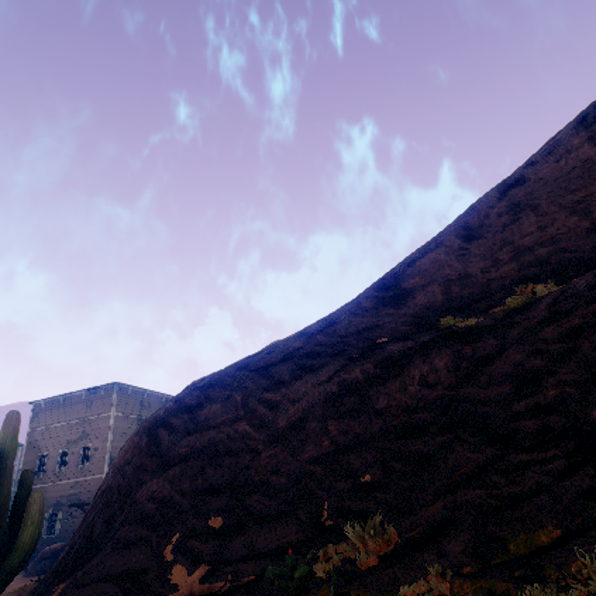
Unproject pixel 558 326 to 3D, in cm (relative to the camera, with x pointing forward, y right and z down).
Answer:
(760, 458, 48)

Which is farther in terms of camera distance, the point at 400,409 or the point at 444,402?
the point at 400,409

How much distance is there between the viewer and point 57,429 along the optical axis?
35.7 m

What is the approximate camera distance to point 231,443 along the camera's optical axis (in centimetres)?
1115

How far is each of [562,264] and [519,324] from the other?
3.33 metres

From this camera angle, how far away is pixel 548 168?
12859mm

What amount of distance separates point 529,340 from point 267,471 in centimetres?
579

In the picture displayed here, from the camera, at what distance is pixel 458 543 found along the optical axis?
5.55 metres

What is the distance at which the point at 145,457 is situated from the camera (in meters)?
12.4

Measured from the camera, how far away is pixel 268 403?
11.9 m

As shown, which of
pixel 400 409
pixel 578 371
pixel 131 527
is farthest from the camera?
pixel 131 527

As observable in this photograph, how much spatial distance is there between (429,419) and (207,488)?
491 cm

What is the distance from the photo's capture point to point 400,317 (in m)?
12.6

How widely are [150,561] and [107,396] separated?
2858 cm

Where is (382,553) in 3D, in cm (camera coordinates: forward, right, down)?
(600, 112, 325)

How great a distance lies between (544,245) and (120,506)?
12.4 meters

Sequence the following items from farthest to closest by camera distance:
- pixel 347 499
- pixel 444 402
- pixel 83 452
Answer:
pixel 83 452 → pixel 444 402 → pixel 347 499

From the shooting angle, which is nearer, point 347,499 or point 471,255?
point 347,499

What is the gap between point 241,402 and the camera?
41.1 ft

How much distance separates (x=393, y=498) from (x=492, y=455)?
1.66 metres

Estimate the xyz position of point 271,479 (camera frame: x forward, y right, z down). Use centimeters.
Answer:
(934, -48, 357)

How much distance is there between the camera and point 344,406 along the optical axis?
9.83 metres

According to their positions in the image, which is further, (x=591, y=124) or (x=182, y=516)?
(x=591, y=124)
